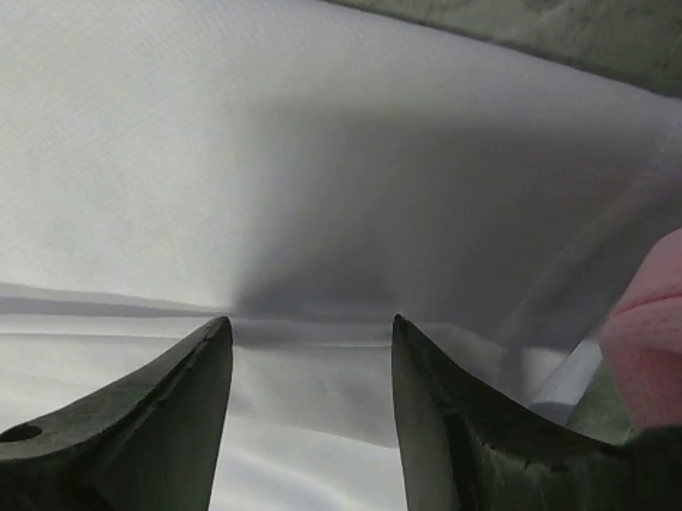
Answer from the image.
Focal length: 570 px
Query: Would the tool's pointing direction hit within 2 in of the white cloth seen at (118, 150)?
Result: no
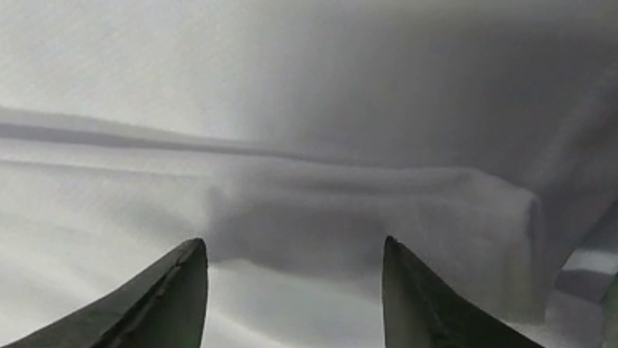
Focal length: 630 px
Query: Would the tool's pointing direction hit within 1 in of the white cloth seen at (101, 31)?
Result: no
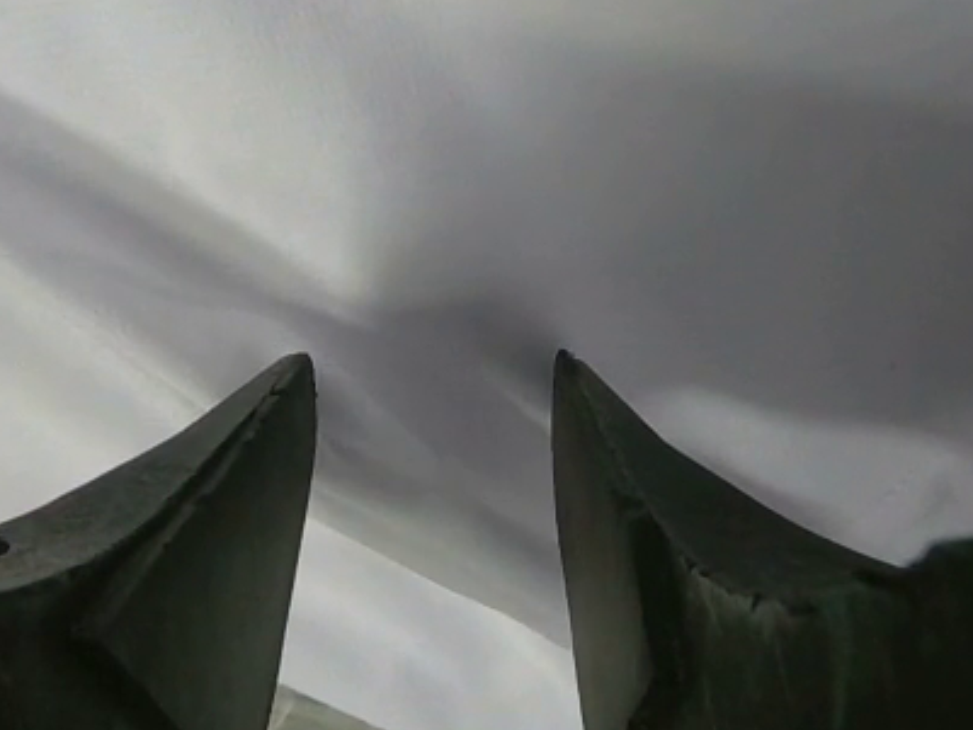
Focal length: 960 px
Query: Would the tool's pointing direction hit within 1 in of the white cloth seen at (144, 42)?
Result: no
